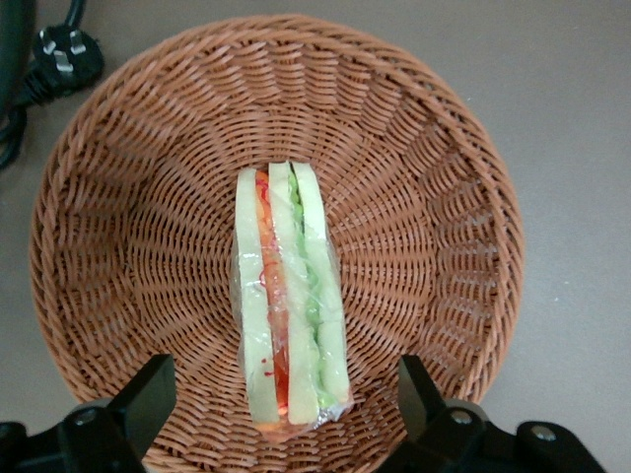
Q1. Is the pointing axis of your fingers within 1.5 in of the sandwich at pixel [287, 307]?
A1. yep

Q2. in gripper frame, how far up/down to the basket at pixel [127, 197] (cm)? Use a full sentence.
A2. The gripper's vertical error to the basket at pixel [127, 197], expressed in its own frame, is 6.6 cm up.

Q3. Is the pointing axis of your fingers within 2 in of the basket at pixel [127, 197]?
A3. nope

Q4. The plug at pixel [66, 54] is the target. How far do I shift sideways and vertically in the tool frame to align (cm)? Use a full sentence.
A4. The in-plane displacement from the gripper axis to the plug at pixel [66, 54] amounts to 14.6 cm to the left and 15.5 cm up.

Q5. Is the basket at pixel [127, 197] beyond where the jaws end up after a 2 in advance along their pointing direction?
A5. yep

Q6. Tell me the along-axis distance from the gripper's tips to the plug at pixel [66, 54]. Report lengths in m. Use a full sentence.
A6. Along the tool axis, the plug at pixel [66, 54] sits beyond the tool tip by 0.104 m.

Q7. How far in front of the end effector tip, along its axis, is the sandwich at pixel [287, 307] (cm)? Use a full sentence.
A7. For the fingertips to be even with the sandwich at pixel [287, 307], the arm must advance 2.0 cm.

